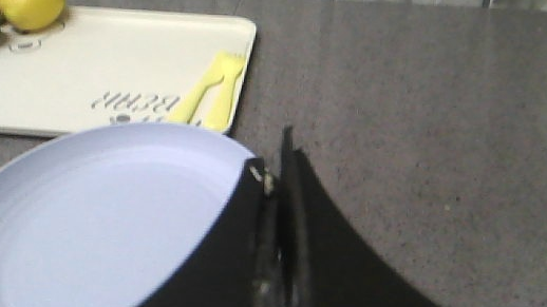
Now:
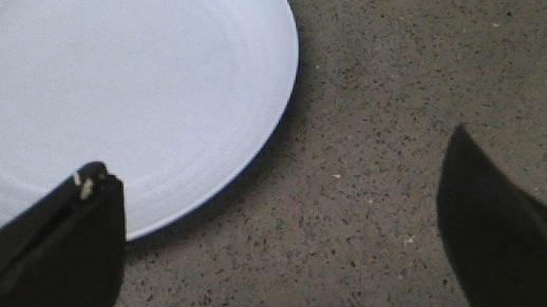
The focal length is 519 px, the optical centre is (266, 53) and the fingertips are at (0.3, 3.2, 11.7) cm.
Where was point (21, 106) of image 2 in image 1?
[52, 273]
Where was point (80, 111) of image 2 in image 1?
[101, 277]
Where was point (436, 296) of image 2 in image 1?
out of view
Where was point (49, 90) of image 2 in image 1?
[76, 259]
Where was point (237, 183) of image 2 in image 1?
out of view
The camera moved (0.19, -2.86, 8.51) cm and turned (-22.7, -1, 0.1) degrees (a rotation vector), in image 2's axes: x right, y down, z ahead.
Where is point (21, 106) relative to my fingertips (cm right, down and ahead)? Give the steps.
In image 1: (52, 273)
Lens distortion: small
Corrected for the turn = (52, 273) rotated by (22.7, 1, -0.1) degrees = (79, 55)
Shift in x = 79 − 21 = 58 px
Pixels from centre = 79 − 266 = -187 px
Depth = (focal length × move right − pixels from centre × move ahead) / shift = (519 × 0.19 − (-187) × 8.51) / 58 = (98.61 − (-1591.37)) / 58 = 1689.98 / 58 = 29.1 cm
Right of the camera ≈ -13.6 cm
Down from the camera ≈ 2.9 cm
From the fingertips = (right, down, depth) − fingertips = (-13.6, 2.9, 29.1) − (0.3, 3.2, 11.7) = (-13.9, -0.3, 17.4) cm
Would closing now pinch that exact spot? no
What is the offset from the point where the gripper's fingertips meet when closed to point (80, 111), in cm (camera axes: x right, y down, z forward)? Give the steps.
In image 1: (101, 277)
Lens distortion: small
Corrected for the turn = (101, 277) rotated by (22.7, 1, -0.1) degrees = (124, 59)
Shift in y = 59 − 111 = -52 px
Pixels from centre = 59 − 53 = 6 px
Depth = (focal length × move down − pixels from centre × move ahead) / shift = (519 × (-2.86) − 6 × 8.51) / (-52) = (-1484.34 − 51.06) / (-52) = -1535.4 / (-52) = 29.5 cm
Right of the camera = (x − centre x) × depth / focal length = (80 − 266) × 29.5 / 519 = -10.6 cm
Down from the camera = (y − centre y) × depth / focal length = (111 − 53) × 29.5 / 519 = 3.3 cm
From the fingertips = (right, down, depth) − fingertips = (-10.6, 3.3, 29.5) − (0.3, 3.2, 11.7) = (-10.9, 0.1, 17.8) cm
Would closing now pinch that exact spot? no
